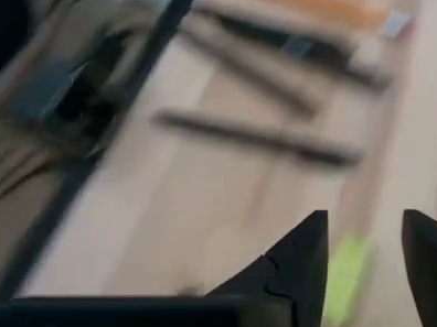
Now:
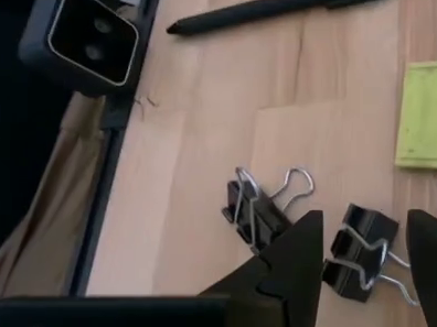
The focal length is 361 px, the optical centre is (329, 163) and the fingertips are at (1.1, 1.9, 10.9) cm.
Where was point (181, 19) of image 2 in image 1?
[168, 108]
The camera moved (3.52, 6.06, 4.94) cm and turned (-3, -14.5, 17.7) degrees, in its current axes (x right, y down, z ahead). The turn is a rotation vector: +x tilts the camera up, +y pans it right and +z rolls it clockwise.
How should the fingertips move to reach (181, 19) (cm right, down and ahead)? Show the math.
Same point in image 1: (168, 108)
Lens distortion: small
Without the rotation = (168, 108) rotated by (3, 14.5, -17.7) degrees = (256, 128)
Parallax in y = 128 - 19 = 109 px
Pixels from centre = 128 - 163 = -35 px
Depth = (focal length * move down - pixels from centre * move ahead) / parallax = (361 * 6.06 - (-35) * 4.94) / 109 = (2187.66 - (-172.9)) / 109 = 2360.56 / 109 = 21.7 cm
Right of the camera ~ -9.0 cm
Down from the camera ~ -8.8 cm
From the fingertips = (right, down, depth) - fingertips = (-9.0, -8.8, 21.7) - (1.1, 1.9, 10.9) = (-10.1, -10.7, 10.8) cm
Between the fingers? no
